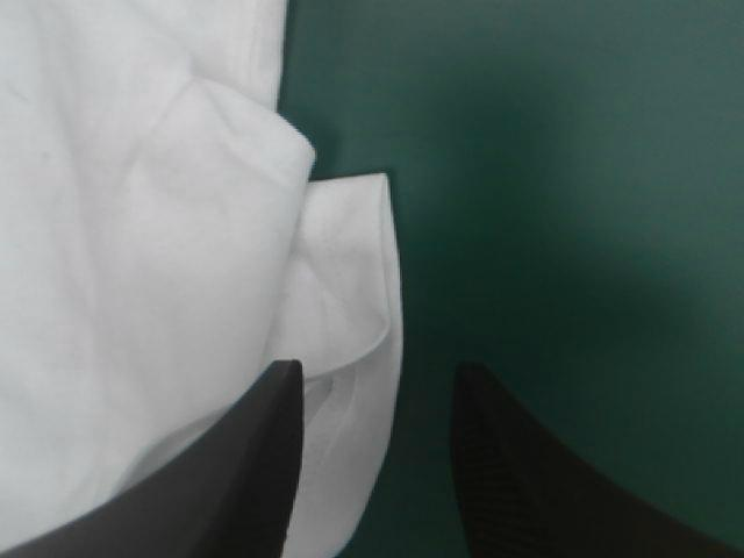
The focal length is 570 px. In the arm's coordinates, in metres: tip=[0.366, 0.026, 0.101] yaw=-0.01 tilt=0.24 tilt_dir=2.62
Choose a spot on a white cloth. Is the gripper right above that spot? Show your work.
White cloth: pixel (161, 86)
Spot straight below the gripper: (399, 350)
Gap right in the picture ≈ -0.061 m
Gap up in the picture ≈ 0.064 m
Picture right, in the arm's axes = (cos(yaw), sin(yaw)) = (cos(-0.01), sin(-0.01)) = (1.000, -0.010)
Picture up, in the arm's axes = (-sin(yaw), cos(yaw)) = (0.010, 1.000)
Move = gap right × picture right + gap up × picture up = -0.061 × (1.000, -0.010) + 0.064 × (0.010, 1.000) = (-0.060, 0.065) m
Target = tip + move = (0.366, 0.026) + (-0.060, 0.065) = (0.306, 0.091) m
Distance to move = √((-0.060)² + 0.065²) = 0.088 m
Lined up (within 0.02 m)? 0.088 ≥ 0.02, so no
